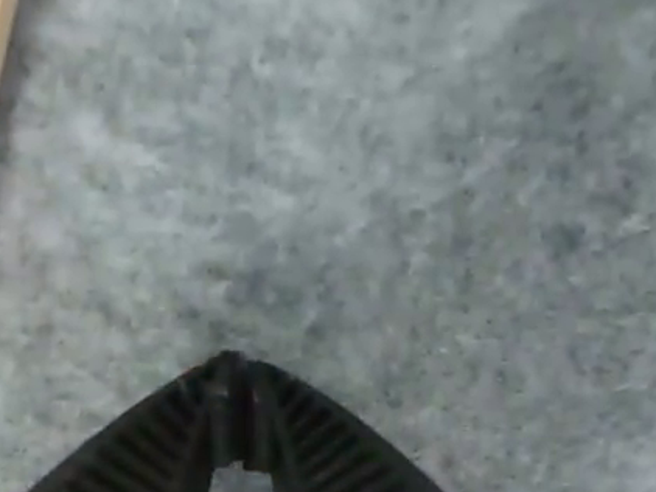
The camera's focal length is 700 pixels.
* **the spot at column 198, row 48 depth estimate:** 0.108 meters
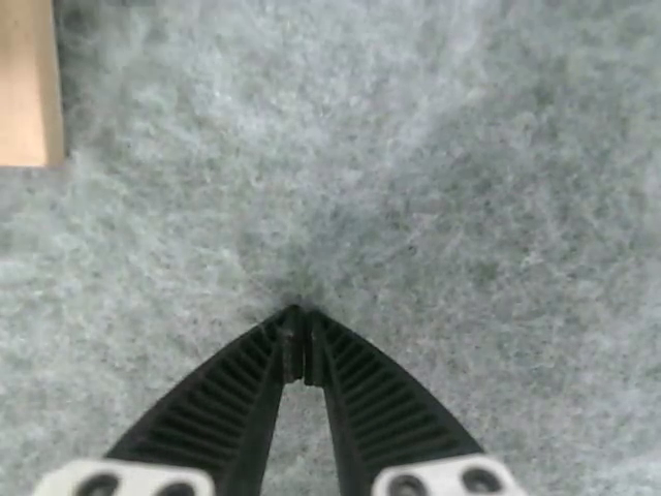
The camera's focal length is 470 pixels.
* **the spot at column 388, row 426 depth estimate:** 0.088 meters
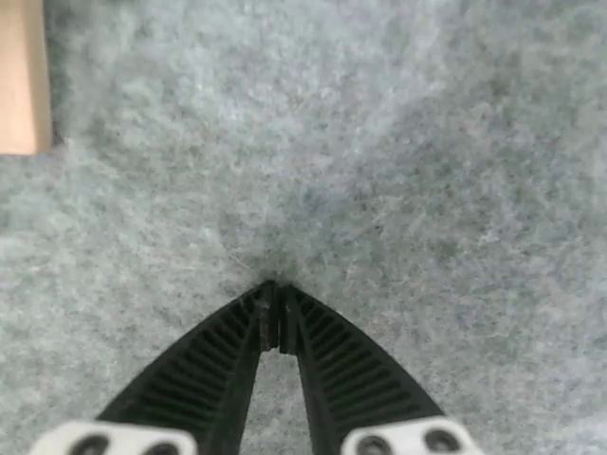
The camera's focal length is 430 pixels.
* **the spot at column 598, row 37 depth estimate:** 0.102 meters
